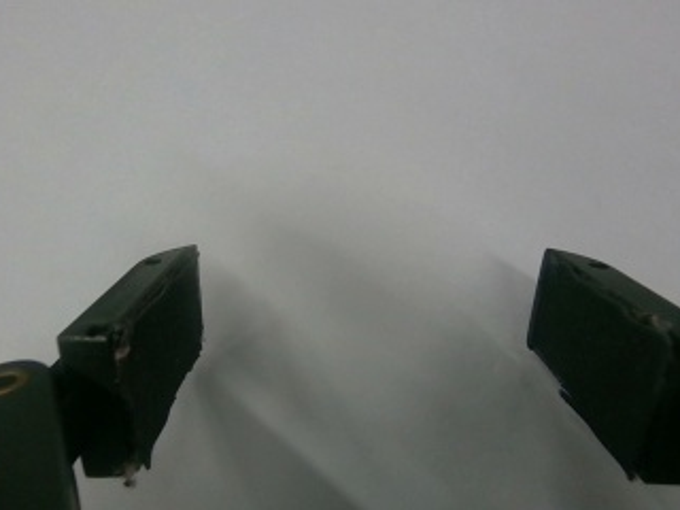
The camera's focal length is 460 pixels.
viewer distance to point 300,183	0.149 m
point 268,479 distance to camera	0.111 m
point 389,421 depth from viewpoint	0.118 m
true distance point 268,479 to point 171,175	0.095 m
point 277,196 depth from viewpoint	0.146 m
Euclidean point 389,421–point 557,313	0.051 m
further back: point 109,132 or point 557,313	Point 109,132
